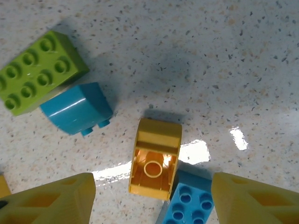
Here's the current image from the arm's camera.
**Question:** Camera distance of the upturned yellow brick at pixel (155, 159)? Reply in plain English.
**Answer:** Approximately 13.1 cm.

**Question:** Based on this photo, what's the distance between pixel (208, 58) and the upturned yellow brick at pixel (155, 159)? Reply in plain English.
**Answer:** Close to 8.2 cm.

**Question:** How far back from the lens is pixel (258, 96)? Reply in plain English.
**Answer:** It's about 13.3 cm away.

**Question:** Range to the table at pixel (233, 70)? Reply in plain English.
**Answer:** That's 13.0 cm.

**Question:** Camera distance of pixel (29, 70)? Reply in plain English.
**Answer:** I'd say 12.5 cm.

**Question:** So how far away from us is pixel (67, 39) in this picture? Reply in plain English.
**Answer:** Pixel (67, 39) sits about 13.3 cm away.

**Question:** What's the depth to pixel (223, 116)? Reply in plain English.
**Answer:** It's about 13.8 cm away.

